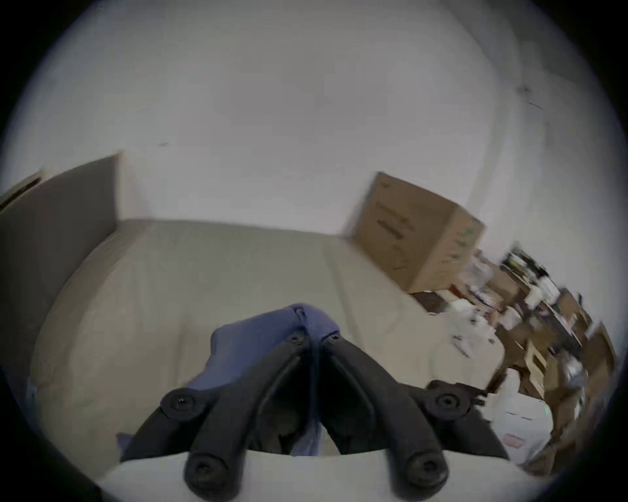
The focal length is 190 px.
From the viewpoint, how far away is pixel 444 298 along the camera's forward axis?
0.91m

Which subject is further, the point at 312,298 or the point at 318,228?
the point at 318,228

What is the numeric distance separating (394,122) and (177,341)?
57.08 inches

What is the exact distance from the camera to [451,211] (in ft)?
2.17

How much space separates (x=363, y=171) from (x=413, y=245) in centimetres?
55.4

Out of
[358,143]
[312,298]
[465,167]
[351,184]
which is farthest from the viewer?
[465,167]

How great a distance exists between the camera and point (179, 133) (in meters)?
0.61

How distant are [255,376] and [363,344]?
52.7cm

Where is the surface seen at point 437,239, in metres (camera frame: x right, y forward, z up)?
(0.554, 0.722, 0.056)

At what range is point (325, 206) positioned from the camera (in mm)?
1117

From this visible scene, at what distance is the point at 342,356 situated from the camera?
2.96 inches

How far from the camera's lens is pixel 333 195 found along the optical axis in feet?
3.58

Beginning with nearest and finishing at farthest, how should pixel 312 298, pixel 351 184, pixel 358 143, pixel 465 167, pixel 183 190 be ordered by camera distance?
pixel 312 298
pixel 183 190
pixel 358 143
pixel 351 184
pixel 465 167

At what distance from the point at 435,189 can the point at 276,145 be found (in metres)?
1.36

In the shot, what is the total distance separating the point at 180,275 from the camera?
517 mm

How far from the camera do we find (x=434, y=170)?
1.23 metres

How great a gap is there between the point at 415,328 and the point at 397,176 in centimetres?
100.5

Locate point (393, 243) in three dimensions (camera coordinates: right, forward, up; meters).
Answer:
(0.437, 0.963, 0.047)

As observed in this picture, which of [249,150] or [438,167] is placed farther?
[438,167]

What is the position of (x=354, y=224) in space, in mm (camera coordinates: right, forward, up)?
(278, 1264, 194)

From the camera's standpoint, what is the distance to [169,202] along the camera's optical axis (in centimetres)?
76.3

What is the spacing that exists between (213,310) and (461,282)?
1.51 metres
